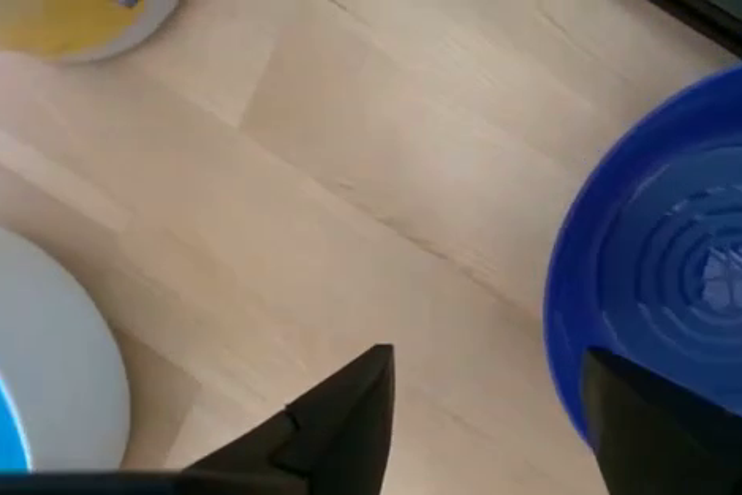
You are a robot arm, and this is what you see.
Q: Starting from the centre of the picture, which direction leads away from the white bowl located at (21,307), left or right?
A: right
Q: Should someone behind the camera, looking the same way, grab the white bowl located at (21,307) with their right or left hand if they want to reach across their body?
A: right
